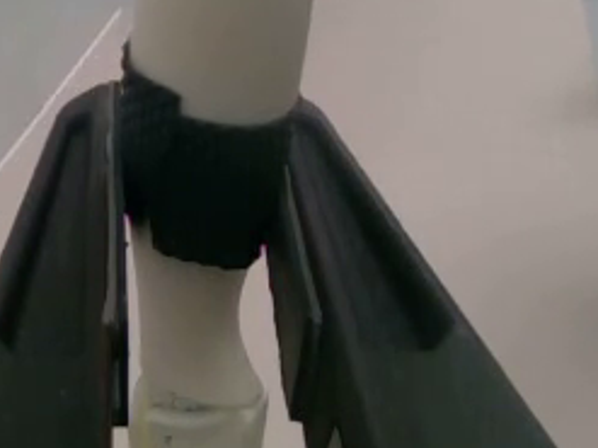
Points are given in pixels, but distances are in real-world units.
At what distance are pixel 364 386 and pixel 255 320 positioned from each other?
0.547 metres

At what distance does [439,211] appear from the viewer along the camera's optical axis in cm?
67.6

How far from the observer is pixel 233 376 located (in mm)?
126

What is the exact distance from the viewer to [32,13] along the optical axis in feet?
2.892

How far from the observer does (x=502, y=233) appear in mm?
641

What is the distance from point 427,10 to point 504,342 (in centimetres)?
55.6

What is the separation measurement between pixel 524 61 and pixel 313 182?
809mm

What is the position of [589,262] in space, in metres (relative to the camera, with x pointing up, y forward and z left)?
(-0.025, 0.601, -0.195)

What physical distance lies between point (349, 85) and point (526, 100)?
0.184 metres

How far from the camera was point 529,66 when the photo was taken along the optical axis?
842mm

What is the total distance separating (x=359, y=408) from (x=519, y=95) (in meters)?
0.767

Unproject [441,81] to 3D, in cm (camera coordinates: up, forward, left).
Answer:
(15.0, 85.6, -14.3)

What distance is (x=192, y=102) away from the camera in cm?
8.8

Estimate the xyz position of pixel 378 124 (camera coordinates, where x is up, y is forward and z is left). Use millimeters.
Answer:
(100, 810, -75)

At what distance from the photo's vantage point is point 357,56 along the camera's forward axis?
933 mm

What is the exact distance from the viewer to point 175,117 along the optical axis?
8.9 centimetres

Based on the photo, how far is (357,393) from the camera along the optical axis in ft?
0.234
